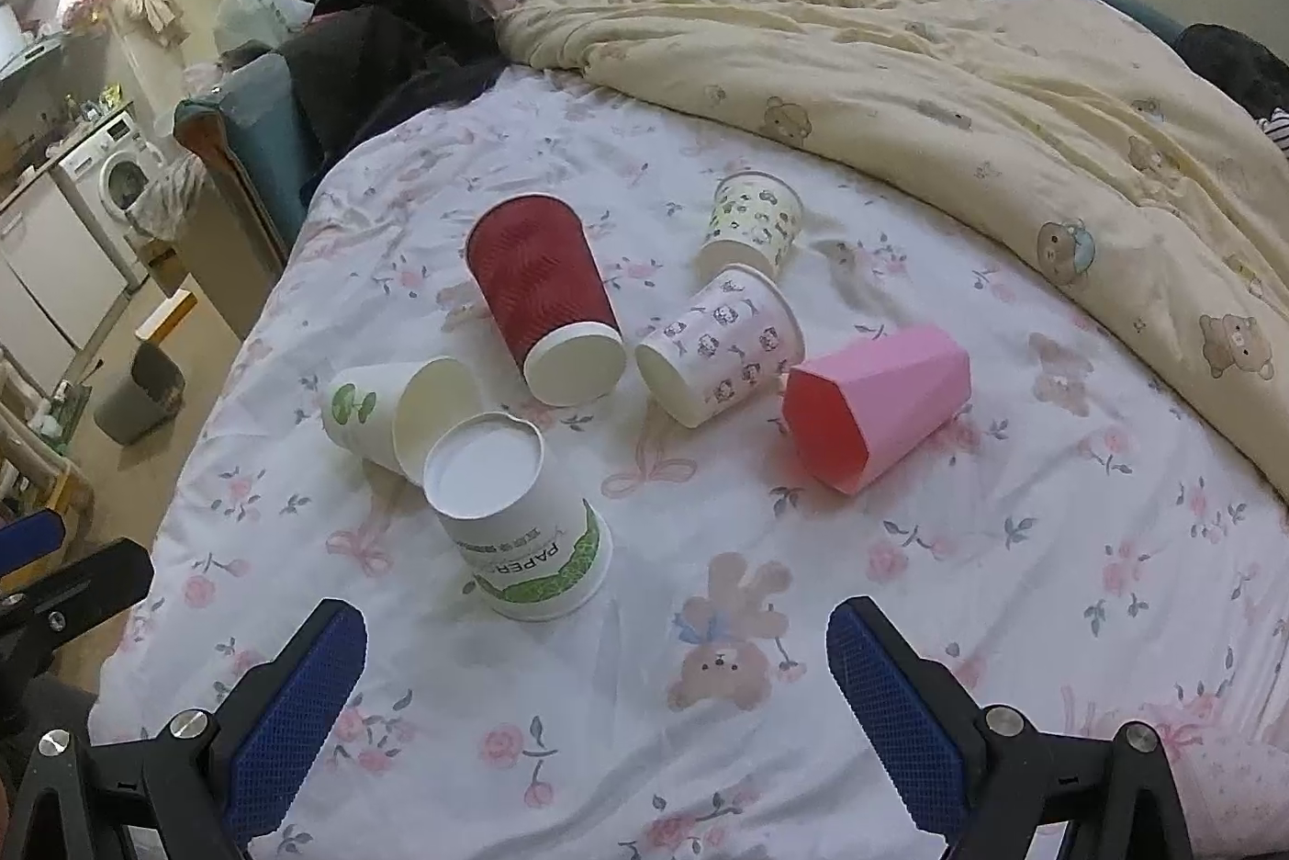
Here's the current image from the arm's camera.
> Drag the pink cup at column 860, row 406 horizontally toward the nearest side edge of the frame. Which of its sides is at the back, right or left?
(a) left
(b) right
(a) left
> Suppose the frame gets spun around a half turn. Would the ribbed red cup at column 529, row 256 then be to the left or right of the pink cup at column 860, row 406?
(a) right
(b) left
(a) right
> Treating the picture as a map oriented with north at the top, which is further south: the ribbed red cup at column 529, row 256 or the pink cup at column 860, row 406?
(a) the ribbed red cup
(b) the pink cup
(b) the pink cup
